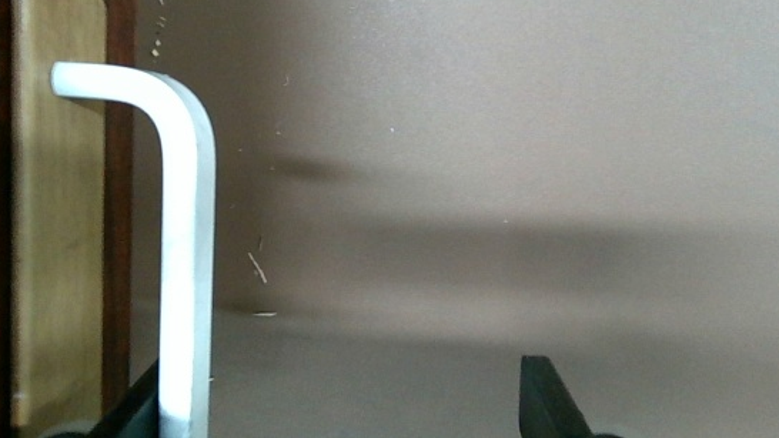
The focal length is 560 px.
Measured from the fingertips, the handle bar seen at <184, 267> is 7 cm away.
